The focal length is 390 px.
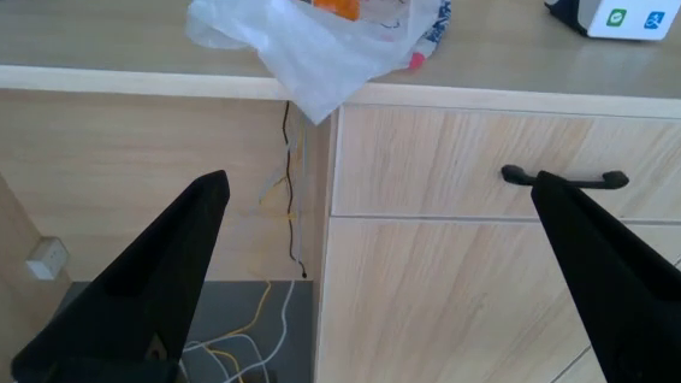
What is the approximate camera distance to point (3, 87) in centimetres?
29.6

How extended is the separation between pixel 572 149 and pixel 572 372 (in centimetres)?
56.3

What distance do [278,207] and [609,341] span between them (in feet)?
3.243

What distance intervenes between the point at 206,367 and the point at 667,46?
3.816 feet

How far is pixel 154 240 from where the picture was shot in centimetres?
9.6

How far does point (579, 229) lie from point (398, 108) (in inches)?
9.33

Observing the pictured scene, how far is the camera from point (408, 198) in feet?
1.303

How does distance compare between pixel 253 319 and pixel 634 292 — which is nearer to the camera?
pixel 634 292

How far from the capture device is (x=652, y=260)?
0.088 meters

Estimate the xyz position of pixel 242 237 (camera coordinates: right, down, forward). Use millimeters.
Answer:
(-276, 131, 1129)

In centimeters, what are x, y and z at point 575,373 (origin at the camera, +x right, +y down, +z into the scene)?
(44.4, 34.4, 72.6)

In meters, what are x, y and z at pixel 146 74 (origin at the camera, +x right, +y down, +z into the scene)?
(-0.143, -0.086, 0.297)

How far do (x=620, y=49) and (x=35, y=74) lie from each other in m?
0.544

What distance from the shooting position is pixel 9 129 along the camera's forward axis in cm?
87.3

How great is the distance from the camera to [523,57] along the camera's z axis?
378mm

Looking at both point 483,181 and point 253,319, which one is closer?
point 483,181

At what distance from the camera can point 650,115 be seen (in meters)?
0.340

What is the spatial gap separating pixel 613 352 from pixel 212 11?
25.2cm

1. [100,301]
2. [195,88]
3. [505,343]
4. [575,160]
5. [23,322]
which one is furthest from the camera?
[23,322]

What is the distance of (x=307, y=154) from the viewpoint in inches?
36.72

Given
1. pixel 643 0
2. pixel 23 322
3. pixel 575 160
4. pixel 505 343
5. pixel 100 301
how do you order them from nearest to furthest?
pixel 100 301, pixel 575 160, pixel 643 0, pixel 505 343, pixel 23 322

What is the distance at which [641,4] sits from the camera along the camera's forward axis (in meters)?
0.417

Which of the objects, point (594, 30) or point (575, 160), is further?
point (594, 30)
